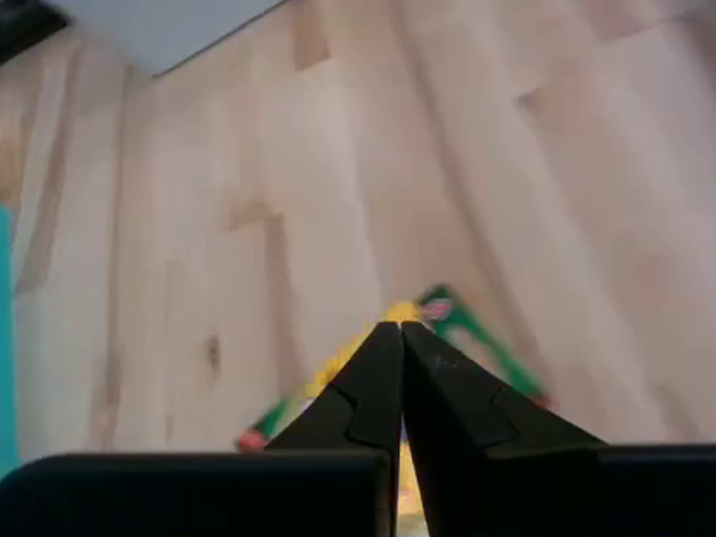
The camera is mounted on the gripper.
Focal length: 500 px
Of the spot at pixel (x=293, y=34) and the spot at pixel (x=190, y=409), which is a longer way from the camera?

spot at pixel (x=293, y=34)

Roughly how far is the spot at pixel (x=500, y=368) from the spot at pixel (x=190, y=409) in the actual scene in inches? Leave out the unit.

5.9

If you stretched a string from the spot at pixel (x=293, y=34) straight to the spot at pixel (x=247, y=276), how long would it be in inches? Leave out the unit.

6.8

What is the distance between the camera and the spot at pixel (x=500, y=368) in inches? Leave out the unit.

7.8

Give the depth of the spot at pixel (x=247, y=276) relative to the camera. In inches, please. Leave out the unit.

10.5

